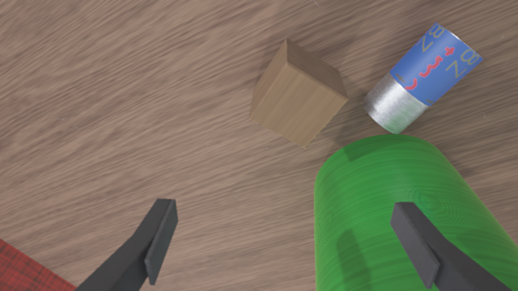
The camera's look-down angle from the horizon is 53 deg.
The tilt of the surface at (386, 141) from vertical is 5 deg.
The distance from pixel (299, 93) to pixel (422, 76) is 7.0 cm.
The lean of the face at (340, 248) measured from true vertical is 2 deg.
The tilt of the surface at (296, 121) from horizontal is 0 deg.
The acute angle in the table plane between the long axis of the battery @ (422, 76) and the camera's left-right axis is 58 deg.
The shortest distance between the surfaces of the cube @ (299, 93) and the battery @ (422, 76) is 2.1 cm.
